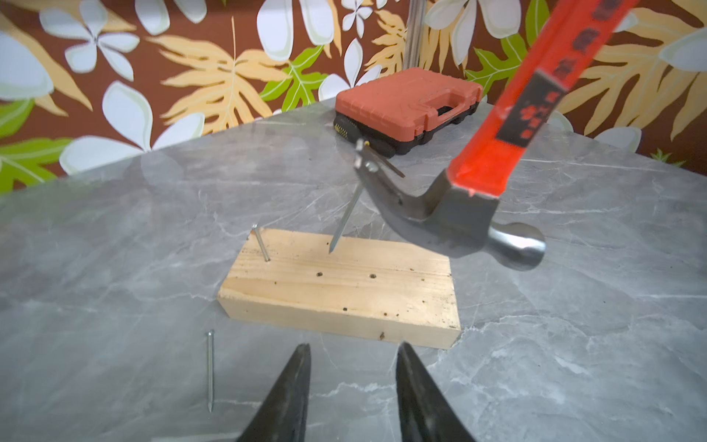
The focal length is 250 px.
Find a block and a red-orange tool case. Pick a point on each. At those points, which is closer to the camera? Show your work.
Block: pixel (376, 290), depth ~ 21.4 cm
Red-orange tool case: pixel (398, 108), depth ~ 44.2 cm
Compare the depths: 21.4 < 44.2
Closer: block
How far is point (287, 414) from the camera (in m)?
0.064
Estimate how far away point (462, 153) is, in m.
0.107
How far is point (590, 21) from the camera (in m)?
0.071
